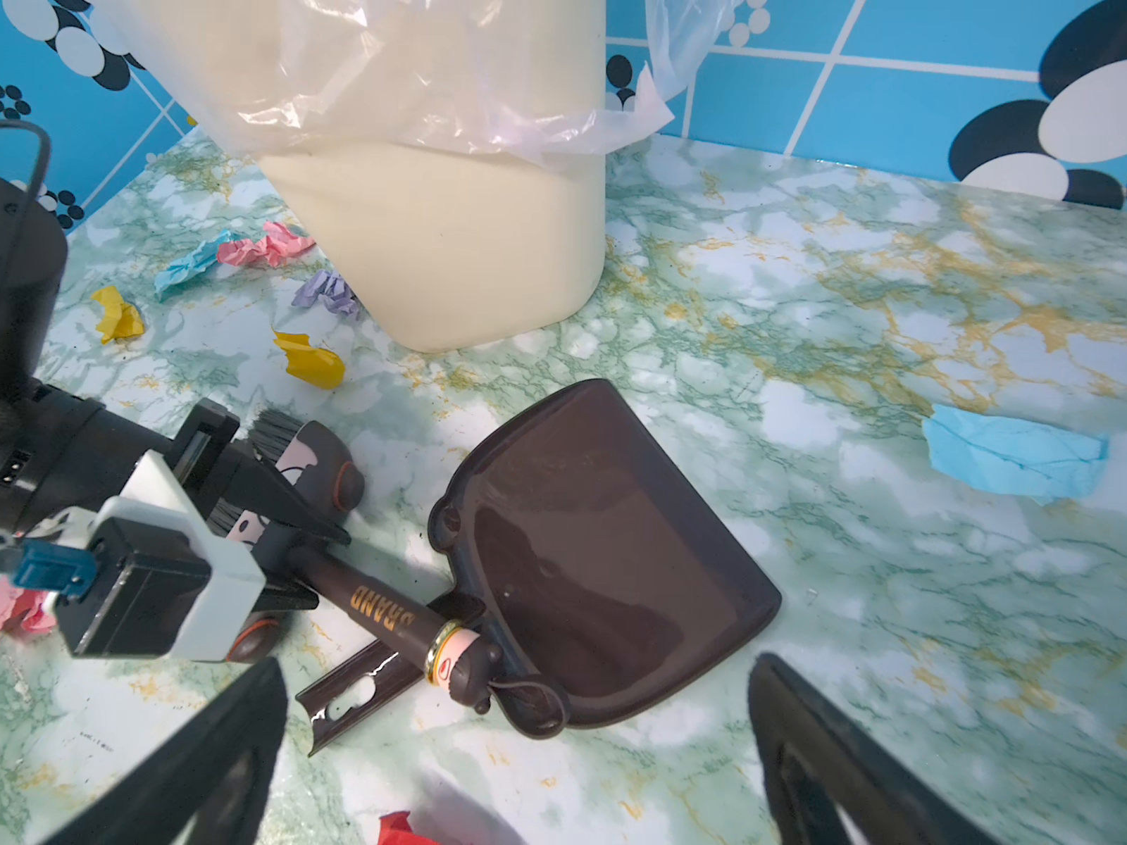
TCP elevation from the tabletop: 17.2 centimetres.
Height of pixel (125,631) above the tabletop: 15.2 centimetres.
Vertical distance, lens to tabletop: 27.6 centimetres.
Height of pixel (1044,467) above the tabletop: 1.8 centimetres.
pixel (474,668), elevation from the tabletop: 4.5 centimetres.
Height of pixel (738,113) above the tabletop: 2.6 centimetres.
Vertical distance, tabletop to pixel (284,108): 19.3 centimetres.
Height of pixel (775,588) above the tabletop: 0.0 centimetres.
